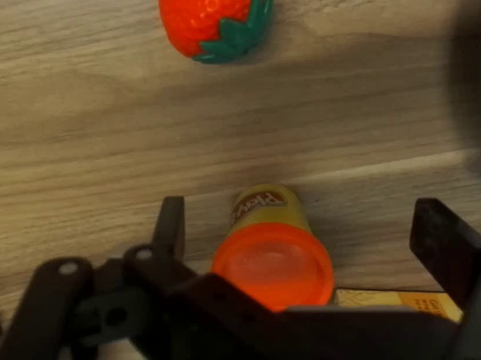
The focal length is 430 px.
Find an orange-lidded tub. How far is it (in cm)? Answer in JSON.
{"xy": [273, 260], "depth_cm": 17.0}
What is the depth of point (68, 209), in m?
0.238
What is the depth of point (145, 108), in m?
0.210
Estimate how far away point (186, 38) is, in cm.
15.4
